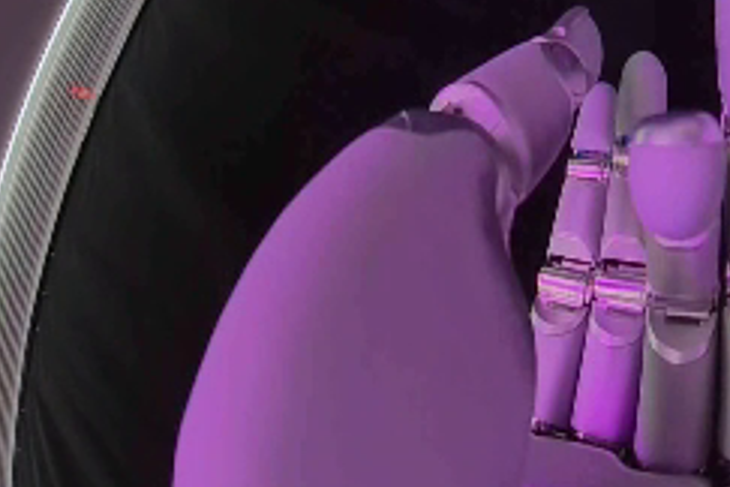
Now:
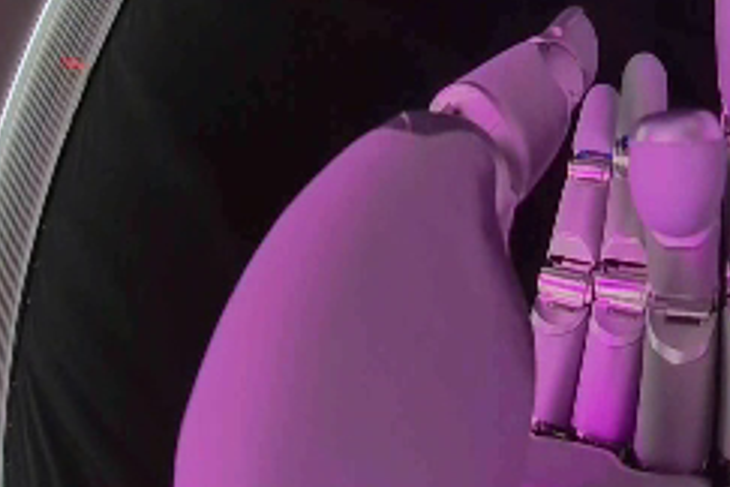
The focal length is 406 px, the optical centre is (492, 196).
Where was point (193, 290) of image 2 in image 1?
[200, 326]
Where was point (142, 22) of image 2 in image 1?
[149, 50]
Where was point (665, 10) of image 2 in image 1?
[681, 35]
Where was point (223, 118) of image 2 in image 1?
[229, 151]
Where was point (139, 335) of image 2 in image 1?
[146, 369]
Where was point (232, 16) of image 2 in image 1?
[238, 46]
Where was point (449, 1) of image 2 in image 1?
[457, 30]
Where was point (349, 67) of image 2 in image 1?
[356, 100]
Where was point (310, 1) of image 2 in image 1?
[317, 31]
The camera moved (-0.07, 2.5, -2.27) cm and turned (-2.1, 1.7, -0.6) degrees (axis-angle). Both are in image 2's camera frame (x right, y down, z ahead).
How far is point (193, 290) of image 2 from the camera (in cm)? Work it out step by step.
Match in image 1: (200, 326)
Lens distortion: too large to triangulate
Depth: about 67.5 cm
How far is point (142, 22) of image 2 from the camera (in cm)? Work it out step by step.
Match in image 1: (149, 50)
Lens distortion: too large to triangulate
Depth: about 94.9 cm
